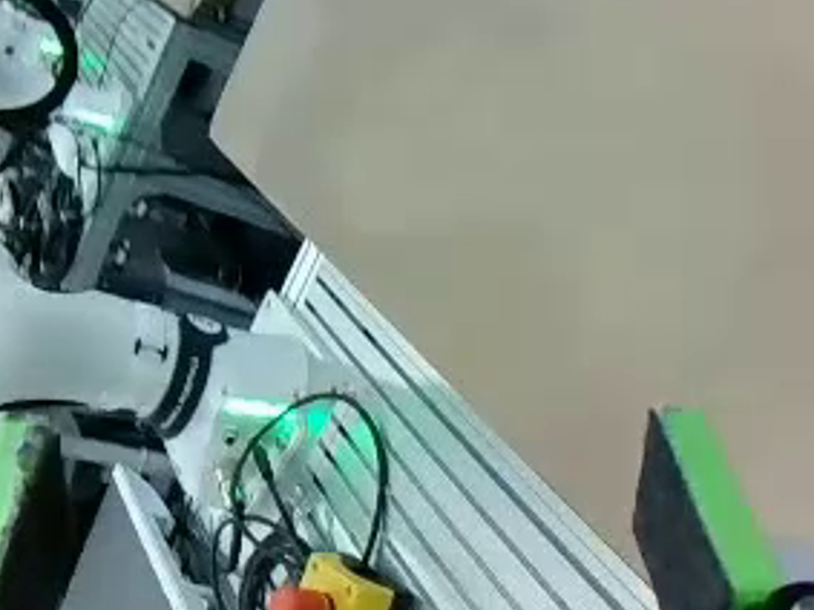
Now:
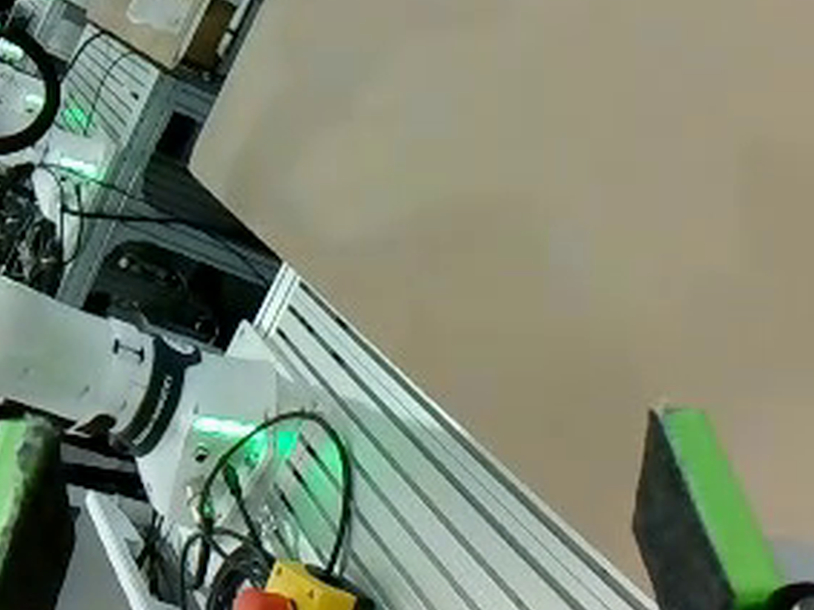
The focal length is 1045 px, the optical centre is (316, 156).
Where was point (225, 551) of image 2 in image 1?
[257, 537]
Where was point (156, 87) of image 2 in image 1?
[172, 36]
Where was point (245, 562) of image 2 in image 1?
[278, 548]
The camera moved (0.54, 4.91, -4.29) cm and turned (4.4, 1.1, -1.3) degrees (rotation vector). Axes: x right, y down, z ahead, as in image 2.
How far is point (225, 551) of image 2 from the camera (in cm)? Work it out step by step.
Same point in image 1: (257, 537)
Lens distortion: too large to triangulate
Depth by eye: about 102.2 cm
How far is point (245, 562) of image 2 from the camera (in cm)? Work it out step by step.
Same point in image 1: (278, 548)
Lens distortion: too large to triangulate
Depth by eye: about 97.4 cm
